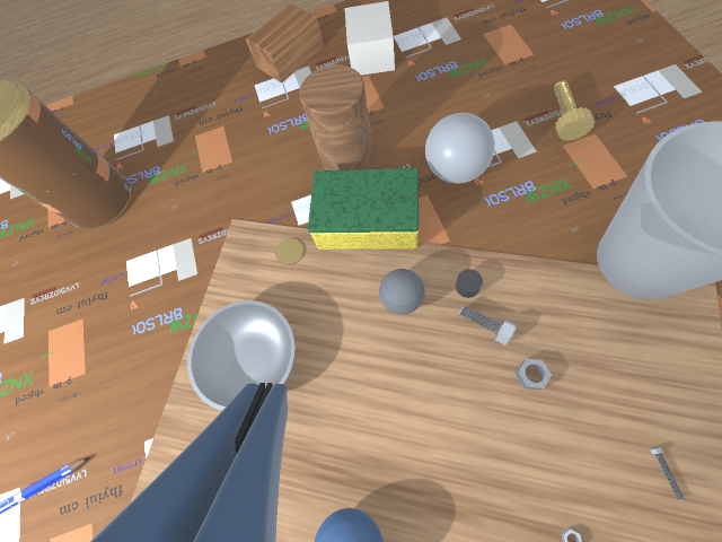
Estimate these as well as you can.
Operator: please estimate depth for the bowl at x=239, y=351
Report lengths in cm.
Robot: Roughly 31.5 centimeters.
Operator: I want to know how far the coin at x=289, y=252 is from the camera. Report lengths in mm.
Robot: The camera is 346 millimeters from the coin at x=289, y=252.
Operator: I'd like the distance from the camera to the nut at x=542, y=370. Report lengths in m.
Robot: I'd say 0.280 meters.
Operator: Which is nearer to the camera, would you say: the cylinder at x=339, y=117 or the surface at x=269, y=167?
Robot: The cylinder at x=339, y=117 is closer to the camera.
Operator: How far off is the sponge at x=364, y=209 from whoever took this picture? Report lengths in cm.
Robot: 31.3 centimeters from the camera.
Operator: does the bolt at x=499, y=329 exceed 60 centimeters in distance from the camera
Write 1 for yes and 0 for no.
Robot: 0
